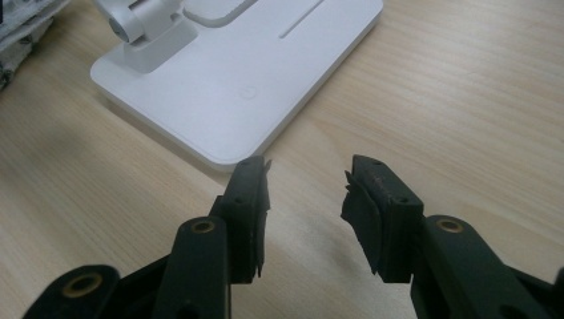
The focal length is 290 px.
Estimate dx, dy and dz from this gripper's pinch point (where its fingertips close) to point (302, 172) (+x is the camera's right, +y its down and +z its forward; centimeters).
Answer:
(0.2, 0.0, 3.6)

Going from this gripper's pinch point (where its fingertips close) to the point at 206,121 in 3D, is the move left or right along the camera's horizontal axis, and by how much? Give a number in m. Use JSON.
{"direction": "left", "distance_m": 0.048}

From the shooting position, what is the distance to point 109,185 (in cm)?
15.1

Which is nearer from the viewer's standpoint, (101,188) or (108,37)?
(101,188)

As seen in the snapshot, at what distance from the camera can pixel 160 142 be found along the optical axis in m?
0.163

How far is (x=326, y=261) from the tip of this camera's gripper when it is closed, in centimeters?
4.1

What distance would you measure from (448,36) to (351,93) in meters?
0.088

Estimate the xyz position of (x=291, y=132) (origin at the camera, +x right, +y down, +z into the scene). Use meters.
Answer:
(0.006, -0.015, 0.161)

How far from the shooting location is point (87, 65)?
0.669 feet

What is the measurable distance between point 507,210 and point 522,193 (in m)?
0.013

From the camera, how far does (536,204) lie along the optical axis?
132mm

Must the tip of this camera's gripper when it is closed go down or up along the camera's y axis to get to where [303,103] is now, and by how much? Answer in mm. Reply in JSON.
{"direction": "up", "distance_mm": 38}

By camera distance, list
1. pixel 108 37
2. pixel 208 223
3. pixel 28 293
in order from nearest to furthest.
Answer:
pixel 208 223
pixel 28 293
pixel 108 37

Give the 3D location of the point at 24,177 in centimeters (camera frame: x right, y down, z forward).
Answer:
(-14.1, 1.0, 15.7)

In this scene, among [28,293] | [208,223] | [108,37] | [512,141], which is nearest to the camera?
[208,223]

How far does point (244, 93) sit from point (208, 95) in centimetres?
2.0

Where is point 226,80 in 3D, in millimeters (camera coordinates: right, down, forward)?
(-31, -45, 166)

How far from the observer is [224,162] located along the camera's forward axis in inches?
5.41

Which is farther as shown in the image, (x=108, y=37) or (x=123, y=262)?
(x=108, y=37)

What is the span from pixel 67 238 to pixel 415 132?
0.604ft

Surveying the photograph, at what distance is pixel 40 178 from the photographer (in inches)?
6.15

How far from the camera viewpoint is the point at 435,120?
16.0 centimetres

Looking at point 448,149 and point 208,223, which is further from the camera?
point 448,149

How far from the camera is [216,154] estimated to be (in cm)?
14.0

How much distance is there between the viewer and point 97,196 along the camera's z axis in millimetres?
148

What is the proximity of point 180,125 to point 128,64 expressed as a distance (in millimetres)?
60

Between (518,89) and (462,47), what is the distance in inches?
1.74
